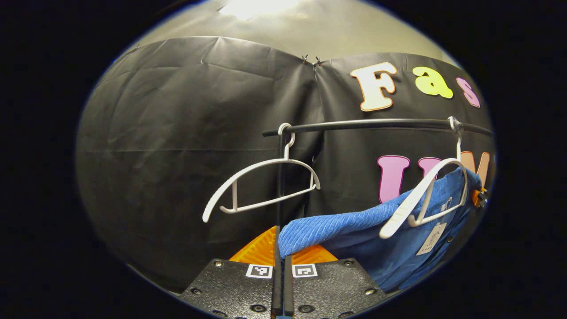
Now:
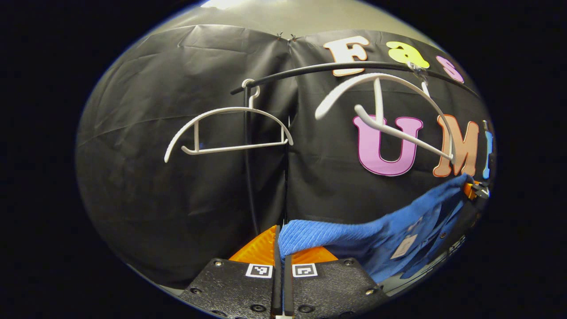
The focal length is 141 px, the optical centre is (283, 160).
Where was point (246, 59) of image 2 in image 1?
[274, 87]
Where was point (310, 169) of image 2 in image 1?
[330, 206]
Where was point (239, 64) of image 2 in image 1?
[267, 93]
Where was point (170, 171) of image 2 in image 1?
[193, 203]
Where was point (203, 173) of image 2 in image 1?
hidden
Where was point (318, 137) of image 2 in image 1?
[341, 174]
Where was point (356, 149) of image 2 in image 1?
[378, 191]
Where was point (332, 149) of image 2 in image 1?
[353, 187]
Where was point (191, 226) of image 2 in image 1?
[207, 254]
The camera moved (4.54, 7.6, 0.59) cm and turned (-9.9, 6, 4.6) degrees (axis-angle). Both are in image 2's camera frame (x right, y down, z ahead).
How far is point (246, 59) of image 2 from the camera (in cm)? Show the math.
In image 1: (274, 87)
Lens distortion: too large to triangulate
Estimated depth ≈ 50.0 cm
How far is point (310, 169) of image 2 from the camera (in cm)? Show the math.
In image 1: (330, 206)
Lens distortion: too large to triangulate
Estimated depth ≈ 73.6 cm
